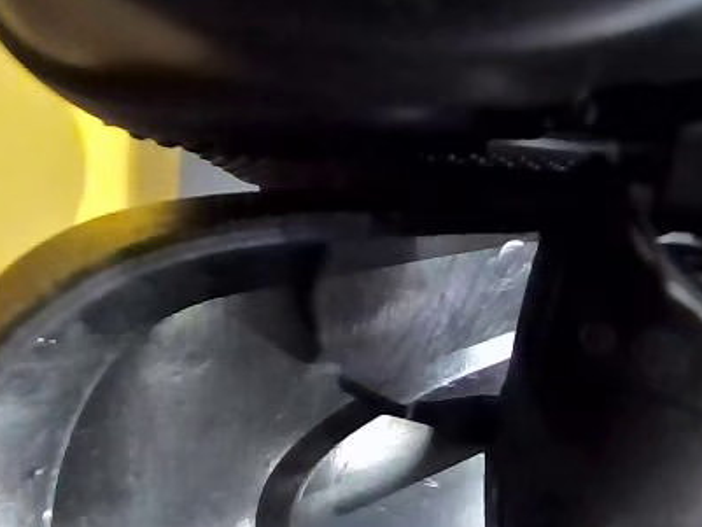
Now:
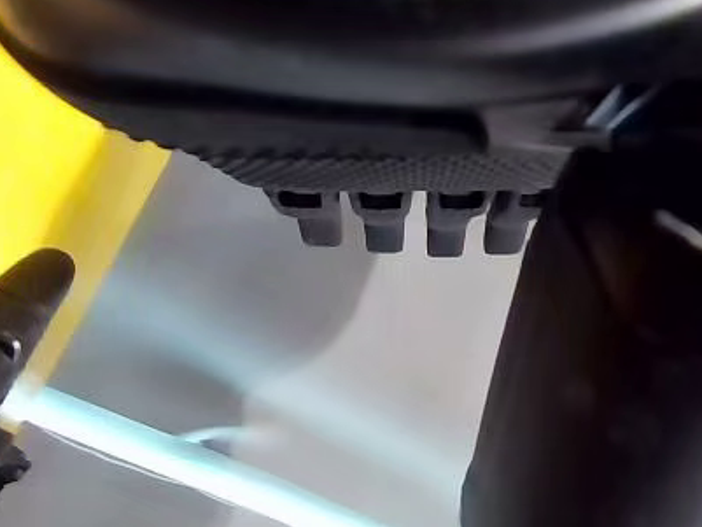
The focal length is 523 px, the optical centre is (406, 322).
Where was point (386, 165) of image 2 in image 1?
on the gripper
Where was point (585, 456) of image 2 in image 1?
on the gripper
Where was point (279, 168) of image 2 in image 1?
on the gripper
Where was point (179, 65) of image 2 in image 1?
on the gripper
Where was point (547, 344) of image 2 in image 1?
on the gripper
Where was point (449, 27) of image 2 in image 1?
on the gripper
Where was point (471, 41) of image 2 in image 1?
on the gripper
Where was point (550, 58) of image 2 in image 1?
on the gripper
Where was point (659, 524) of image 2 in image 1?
on the gripper
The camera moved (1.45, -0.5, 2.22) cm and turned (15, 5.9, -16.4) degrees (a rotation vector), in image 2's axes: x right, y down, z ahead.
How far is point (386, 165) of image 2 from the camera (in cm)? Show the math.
Same point in image 1: it moves with the camera, so can't triangulate
Depth ≈ 7.0 cm
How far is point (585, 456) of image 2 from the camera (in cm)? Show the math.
Same point in image 1: it moves with the camera, so can't triangulate
Depth ≈ 5.0 cm
